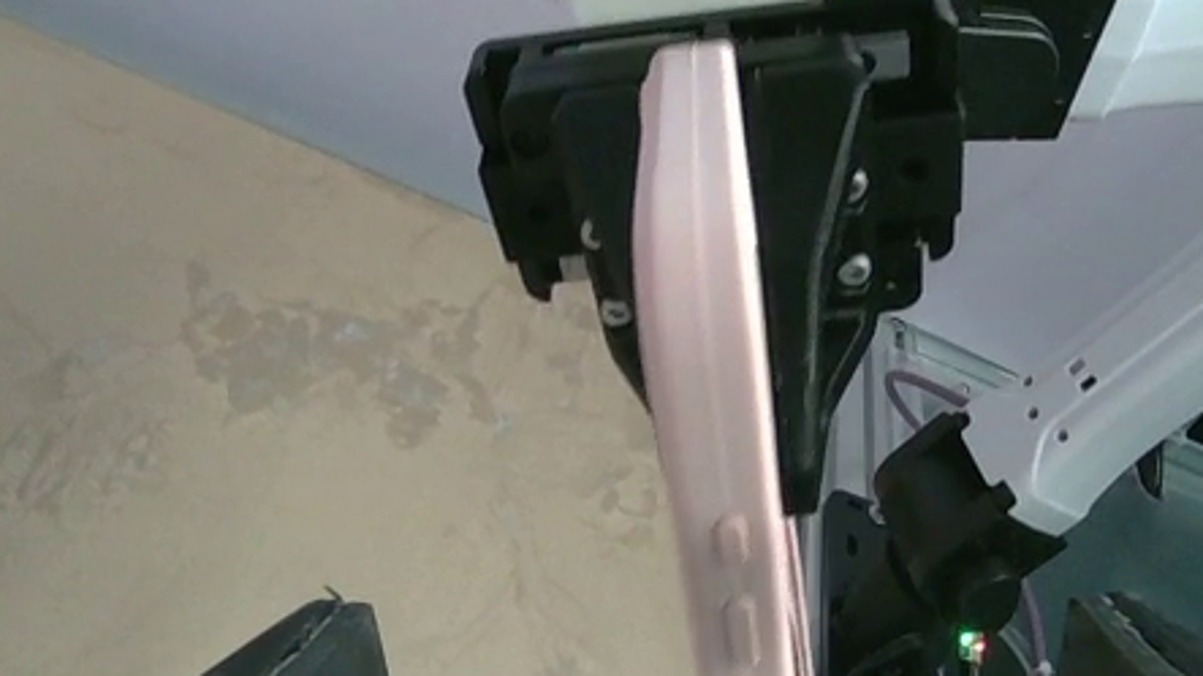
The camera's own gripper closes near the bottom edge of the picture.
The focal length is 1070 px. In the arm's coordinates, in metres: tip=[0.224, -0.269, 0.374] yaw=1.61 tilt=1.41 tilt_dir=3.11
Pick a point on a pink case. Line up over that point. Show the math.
Pink case: pixel (696, 270)
Spot straight below the gripper: below the image
Gap right in the image ≈ -0.010 m
Gap up in the image ≈ 0.030 m
Image right, in the arm's axes = (cos(yaw), sin(yaw)) = (cos(1.61), sin(1.61)) = (-0.039, 0.999)
Image up, in the arm's axes = (-sin(yaw), cos(yaw)) = (-0.999, -0.039)
Move = gap right × image right + gap up × image up = -0.010 × (-0.039, 0.999) + 0.030 × (-0.999, -0.039) = (-0.030, -0.011) m
Goal = tip + move = (0.224, -0.269) + (-0.030, -0.011) = (0.194, -0.280) m
Distance to move = √((-0.030)² + (-0.011)²) = 0.032 m
Lined up to begin with (within 0.02 m)? 0.032 ≥ 0.02, so no
